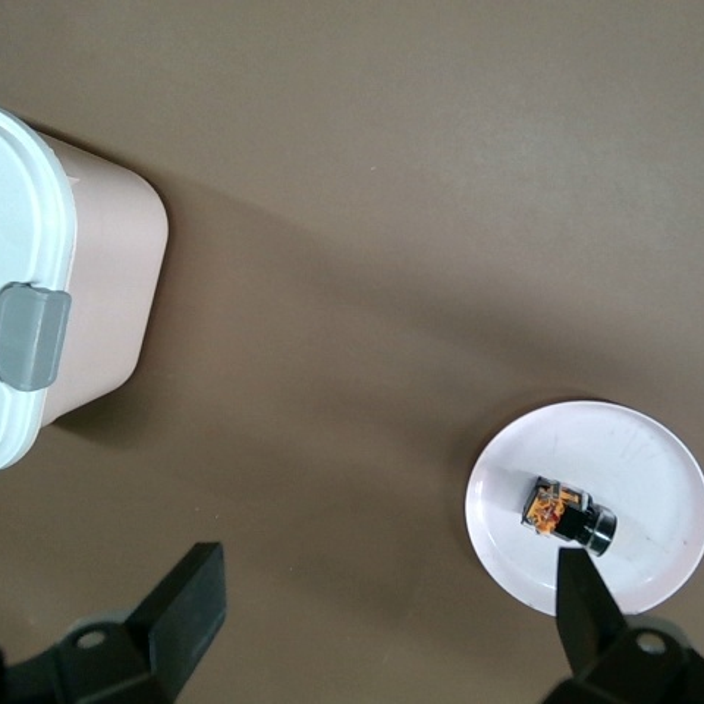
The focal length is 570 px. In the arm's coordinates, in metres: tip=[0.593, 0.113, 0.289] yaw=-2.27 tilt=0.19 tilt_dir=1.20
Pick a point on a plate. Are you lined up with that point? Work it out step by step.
Plate: at (603, 448)
Spot straight below the gripper: (483, 364)
Error right in the image ≈ 0.094 m
Error up in the image ≈ -0.063 m
Image right, in the arm's axes = (cos(yaw), sin(yaw)) = (cos(-2.27), sin(-2.27)) = (-0.644, -0.765)
Image up, in the arm's axes = (-sin(yaw), cos(yaw)) = (0.765, -0.644)
Move = error right × image right + error up × image up = 0.094 × (-0.644, -0.765) + (-0.063) × (0.765, -0.644) = (-0.109, -0.031) m
Goal = tip + move = (0.593, 0.113) + (-0.109, -0.031) = (0.484, 0.082) m
Distance to move = √((-0.109)² + (-0.031)²) = 0.113 m
Lined up (within 0.02 m)? 0.113 ≥ 0.02, so no
